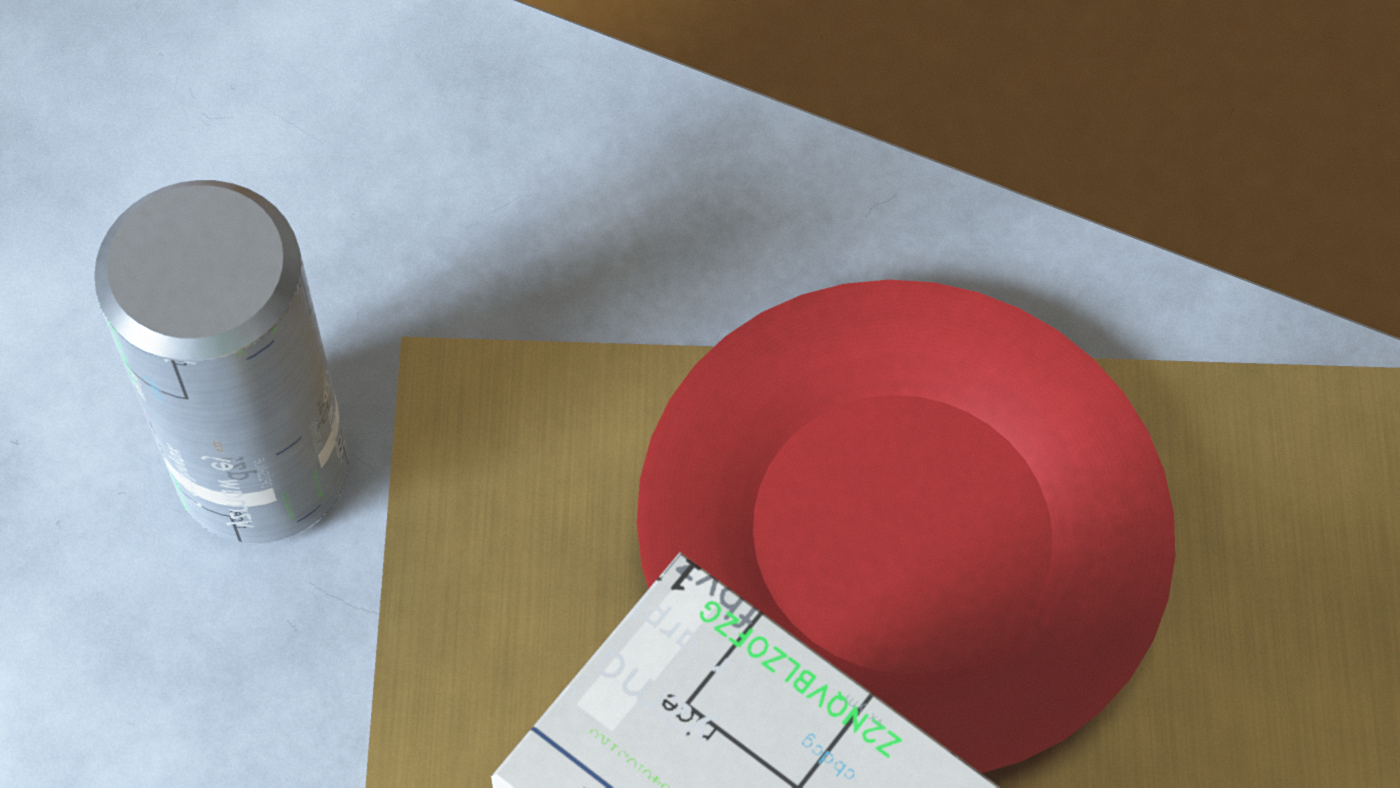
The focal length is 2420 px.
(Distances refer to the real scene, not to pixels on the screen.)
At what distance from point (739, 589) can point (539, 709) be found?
0.227 feet

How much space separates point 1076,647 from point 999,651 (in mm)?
23

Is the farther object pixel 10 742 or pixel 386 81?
pixel 386 81

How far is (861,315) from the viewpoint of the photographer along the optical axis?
75.8 centimetres

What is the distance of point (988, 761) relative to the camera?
696 mm

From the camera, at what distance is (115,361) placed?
75.8 cm

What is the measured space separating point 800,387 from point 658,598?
0.21m

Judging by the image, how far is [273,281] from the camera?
0.62 m

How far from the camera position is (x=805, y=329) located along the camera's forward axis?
0.76 metres

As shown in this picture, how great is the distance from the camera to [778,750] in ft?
1.75

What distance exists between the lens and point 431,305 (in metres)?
0.77

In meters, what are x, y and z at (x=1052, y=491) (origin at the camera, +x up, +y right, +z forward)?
(-0.030, 0.108, 0.743)

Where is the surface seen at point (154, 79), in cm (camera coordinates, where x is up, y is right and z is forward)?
(10.4, -18.1, 80.3)

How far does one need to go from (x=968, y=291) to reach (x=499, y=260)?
150mm

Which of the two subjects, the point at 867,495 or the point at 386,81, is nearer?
the point at 867,495

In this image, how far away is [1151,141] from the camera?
1.64 meters

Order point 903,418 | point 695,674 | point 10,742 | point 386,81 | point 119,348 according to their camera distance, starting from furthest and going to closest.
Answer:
1. point 386,81
2. point 903,418
3. point 10,742
4. point 119,348
5. point 695,674
